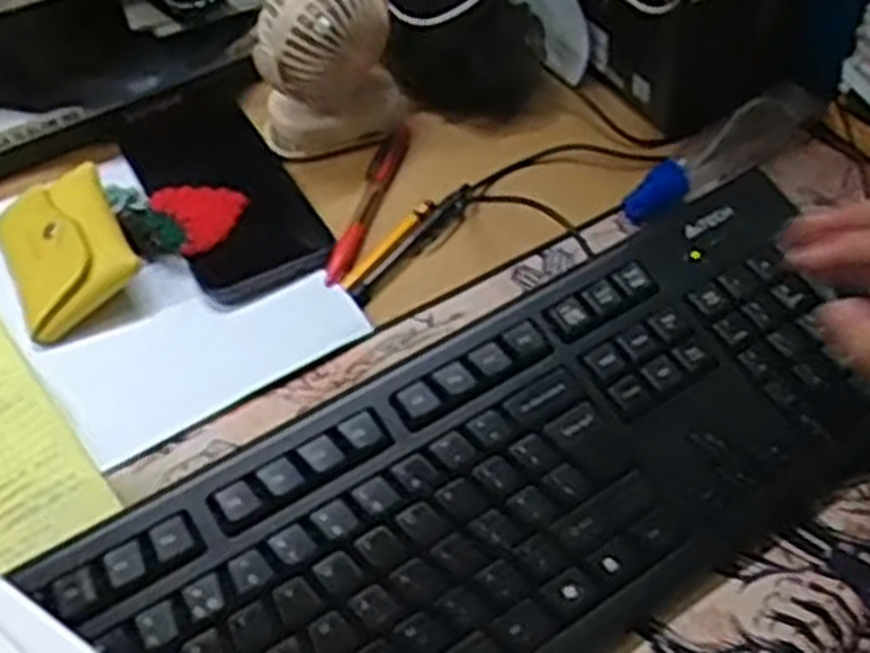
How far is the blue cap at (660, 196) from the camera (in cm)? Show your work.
Edge pixels: (630, 221), (685, 166)
True span parallel to the image plane ≈ 4.5 cm
Apparent span = sqrt((685 - 630)^2 + (221 - 166)^2) = 78 px
Focal length ≈ 1040 px
Depth = focal length * true span / apparent span = 1040 * 4.5 / 78 = 60.0 cm
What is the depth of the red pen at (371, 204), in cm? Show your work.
Edge pixels: (404, 125), (328, 285)
True span parallel to the image plane ≈ 10.2 cm
Apparent span = sqrt((404 - 328)^2 + (285 - 125)^2) = 177 px
Depth = focal length * true span / apparent span = 1040 * 10.2 / 177 = 59.9 cm
